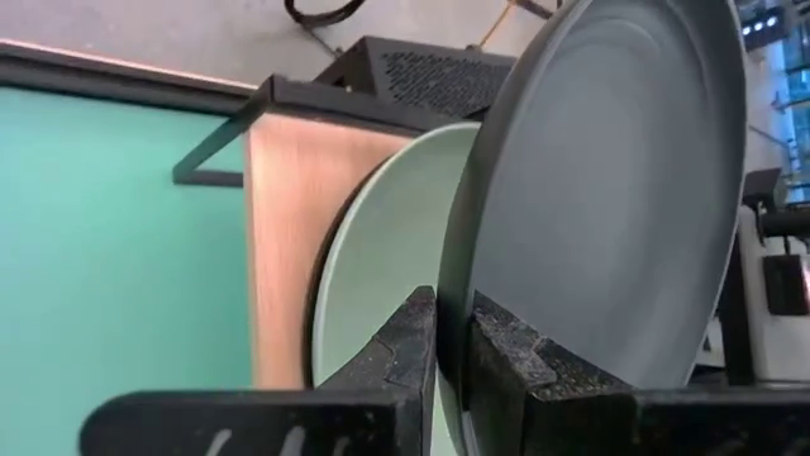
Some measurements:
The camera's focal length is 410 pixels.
the pale green plate seen at (379, 253) camera range: 20 cm
the pale green plate seen at (379, 253) side relative to gripper (left/right): left
